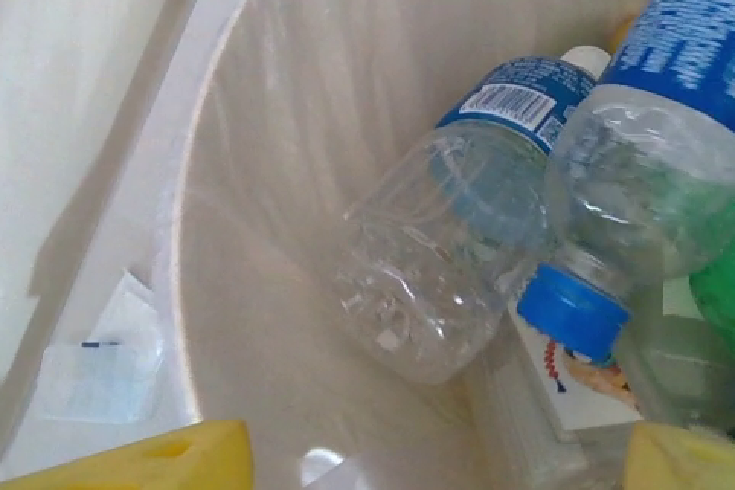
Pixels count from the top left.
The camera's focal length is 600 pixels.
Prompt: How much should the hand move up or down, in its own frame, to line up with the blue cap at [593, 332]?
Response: 1.0 inches down

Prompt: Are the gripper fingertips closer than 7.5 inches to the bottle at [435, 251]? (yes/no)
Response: yes

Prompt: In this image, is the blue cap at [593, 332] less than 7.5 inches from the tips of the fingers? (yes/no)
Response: yes

